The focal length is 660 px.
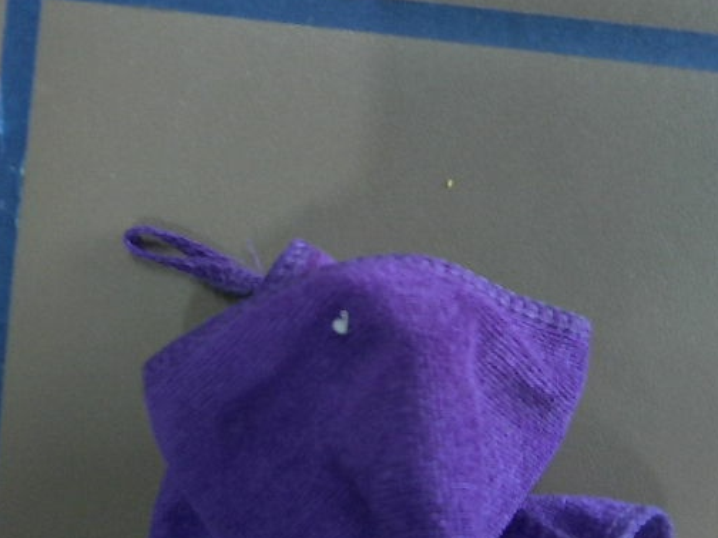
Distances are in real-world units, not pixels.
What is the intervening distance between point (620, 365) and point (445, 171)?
7.4 cm

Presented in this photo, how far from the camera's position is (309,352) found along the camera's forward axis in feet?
0.51

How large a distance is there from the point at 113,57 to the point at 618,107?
5.62 inches

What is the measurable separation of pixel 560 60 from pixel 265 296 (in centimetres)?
10.5

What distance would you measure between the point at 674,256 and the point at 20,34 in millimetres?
195

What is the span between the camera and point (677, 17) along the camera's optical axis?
181mm

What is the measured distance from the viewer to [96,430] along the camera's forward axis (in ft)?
0.63

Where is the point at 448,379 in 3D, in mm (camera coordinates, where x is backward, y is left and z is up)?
(-148, -20, -25)

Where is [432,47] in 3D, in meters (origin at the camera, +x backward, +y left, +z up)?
(-0.183, -0.021, 0.062)

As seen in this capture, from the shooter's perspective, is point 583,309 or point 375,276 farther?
point 583,309

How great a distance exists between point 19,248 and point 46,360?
0.03 meters

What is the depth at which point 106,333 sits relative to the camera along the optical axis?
19.0 centimetres

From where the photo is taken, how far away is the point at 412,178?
185 mm

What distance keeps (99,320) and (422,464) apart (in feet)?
0.34

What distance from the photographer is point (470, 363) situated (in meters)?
0.16

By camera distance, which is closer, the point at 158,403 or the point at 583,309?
the point at 158,403

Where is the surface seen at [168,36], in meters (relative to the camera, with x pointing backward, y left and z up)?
(-0.185, 0.054, 0.066)

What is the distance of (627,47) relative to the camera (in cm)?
18.2

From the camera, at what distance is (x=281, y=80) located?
185mm

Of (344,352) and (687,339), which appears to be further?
(687,339)

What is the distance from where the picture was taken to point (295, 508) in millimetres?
158
